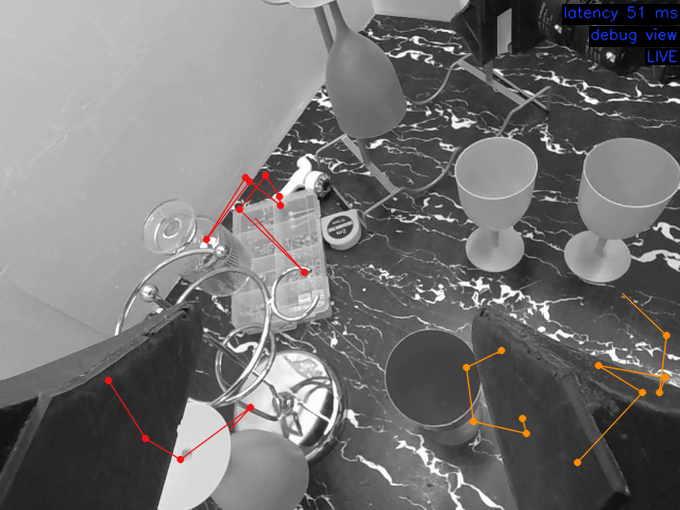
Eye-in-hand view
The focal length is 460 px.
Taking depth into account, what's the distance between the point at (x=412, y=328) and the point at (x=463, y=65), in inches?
Estimated: 17.4 in.
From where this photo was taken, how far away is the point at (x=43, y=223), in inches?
Approximately 21.1 in.
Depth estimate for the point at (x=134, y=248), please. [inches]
25.6 in or so.
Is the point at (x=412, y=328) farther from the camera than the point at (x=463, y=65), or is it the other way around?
It would be the point at (x=463, y=65).
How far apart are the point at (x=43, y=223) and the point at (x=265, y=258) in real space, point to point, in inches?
Looks like 10.7 in.
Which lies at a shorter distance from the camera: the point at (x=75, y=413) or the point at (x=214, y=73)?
The point at (x=75, y=413) is nearer.
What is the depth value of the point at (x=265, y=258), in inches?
It's roughly 25.6 in from the lens.
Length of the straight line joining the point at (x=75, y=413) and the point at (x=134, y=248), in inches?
Just about 24.5 in.
